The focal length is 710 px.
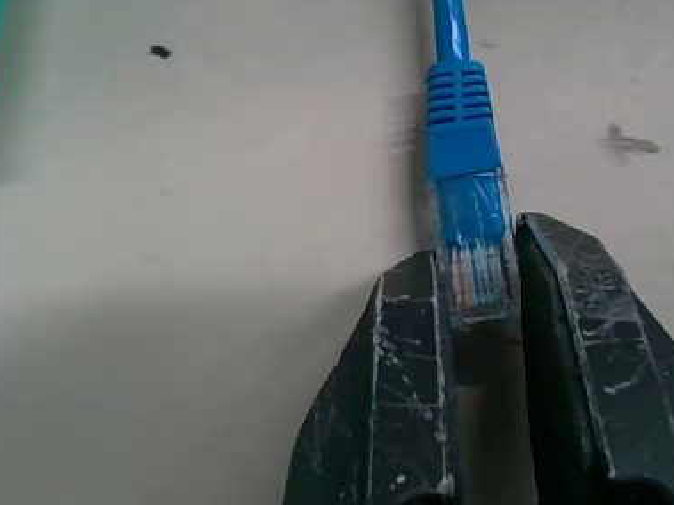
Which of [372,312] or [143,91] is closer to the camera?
[372,312]

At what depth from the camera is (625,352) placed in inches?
2.62

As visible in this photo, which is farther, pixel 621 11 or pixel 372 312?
pixel 621 11

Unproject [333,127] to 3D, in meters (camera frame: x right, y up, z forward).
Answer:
(0.000, 0.020, 0.112)

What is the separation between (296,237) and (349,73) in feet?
0.100

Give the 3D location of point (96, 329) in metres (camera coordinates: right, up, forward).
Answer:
(-0.033, -0.011, 0.102)

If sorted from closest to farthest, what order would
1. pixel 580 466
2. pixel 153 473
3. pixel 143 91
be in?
1. pixel 580 466
2. pixel 153 473
3. pixel 143 91

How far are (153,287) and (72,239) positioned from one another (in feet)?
0.050

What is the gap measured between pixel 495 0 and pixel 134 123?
64mm

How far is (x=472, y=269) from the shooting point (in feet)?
0.314

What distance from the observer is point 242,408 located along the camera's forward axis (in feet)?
0.309

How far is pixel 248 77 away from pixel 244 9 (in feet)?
0.048

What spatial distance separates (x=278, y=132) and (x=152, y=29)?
0.032 meters

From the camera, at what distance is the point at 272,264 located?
0.339 feet

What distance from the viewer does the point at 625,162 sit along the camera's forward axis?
0.340 ft

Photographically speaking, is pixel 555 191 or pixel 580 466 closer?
pixel 580 466

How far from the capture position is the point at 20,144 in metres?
0.116

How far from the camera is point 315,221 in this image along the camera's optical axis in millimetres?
105

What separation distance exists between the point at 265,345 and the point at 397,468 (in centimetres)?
4.0

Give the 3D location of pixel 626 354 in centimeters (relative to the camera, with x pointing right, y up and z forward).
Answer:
(2.8, -1.0, 6.6)

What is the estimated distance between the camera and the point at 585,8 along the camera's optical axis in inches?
4.56

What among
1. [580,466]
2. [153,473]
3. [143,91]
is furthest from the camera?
[143,91]

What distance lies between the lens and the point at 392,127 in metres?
0.111
